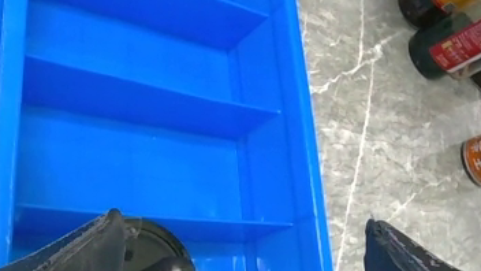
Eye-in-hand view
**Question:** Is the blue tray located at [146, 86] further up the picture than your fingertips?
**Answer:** yes

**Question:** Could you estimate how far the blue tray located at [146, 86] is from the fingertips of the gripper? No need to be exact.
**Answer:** 0.20 metres

